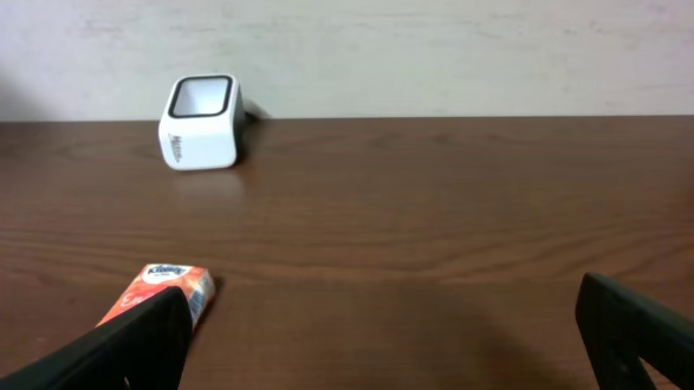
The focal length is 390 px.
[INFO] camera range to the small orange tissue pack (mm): 291
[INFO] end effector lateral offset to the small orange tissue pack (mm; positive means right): -166
